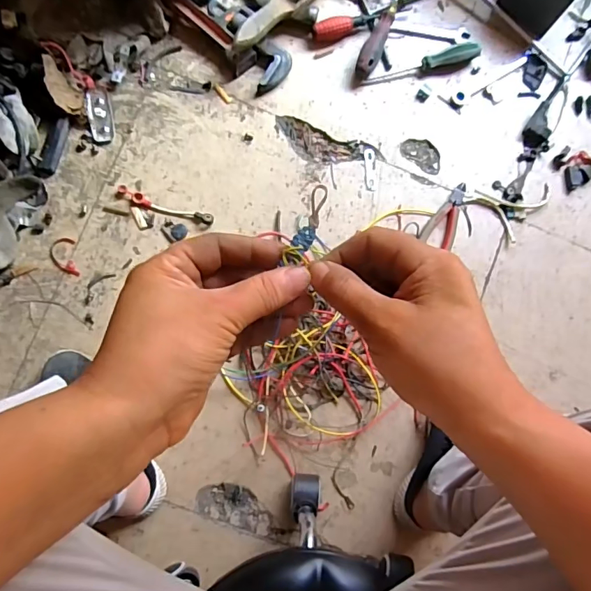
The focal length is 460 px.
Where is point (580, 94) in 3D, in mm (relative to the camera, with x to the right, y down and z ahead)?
(470, -327, 785)

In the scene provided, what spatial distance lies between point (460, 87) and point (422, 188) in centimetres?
18.1

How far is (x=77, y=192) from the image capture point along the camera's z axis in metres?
0.703

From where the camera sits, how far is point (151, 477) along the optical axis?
60.5 cm

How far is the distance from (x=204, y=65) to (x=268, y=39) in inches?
4.37

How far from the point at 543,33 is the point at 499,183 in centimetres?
26.9

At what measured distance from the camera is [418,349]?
8.37 inches

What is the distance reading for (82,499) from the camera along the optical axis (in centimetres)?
20.4

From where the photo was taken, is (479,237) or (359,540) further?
(479,237)

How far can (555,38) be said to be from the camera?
80.4 centimetres

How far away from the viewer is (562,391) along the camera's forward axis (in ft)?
2.287

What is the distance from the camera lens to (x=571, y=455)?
0.201 meters

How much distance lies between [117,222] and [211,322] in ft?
1.777

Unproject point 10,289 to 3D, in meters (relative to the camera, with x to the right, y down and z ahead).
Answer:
(-0.404, -0.006, 0.673)

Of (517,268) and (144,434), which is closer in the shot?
(144,434)

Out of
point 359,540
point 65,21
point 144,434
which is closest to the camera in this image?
point 144,434

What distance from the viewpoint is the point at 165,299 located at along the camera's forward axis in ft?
0.740

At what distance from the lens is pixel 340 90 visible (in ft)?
2.510

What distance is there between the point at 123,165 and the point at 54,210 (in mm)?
119

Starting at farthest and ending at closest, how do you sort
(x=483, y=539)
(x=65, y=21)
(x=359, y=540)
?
1. (x=65, y=21)
2. (x=359, y=540)
3. (x=483, y=539)

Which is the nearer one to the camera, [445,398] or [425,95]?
[445,398]

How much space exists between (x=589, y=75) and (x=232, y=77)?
588 millimetres

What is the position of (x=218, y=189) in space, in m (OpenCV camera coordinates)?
(-0.116, -0.157, 0.724)
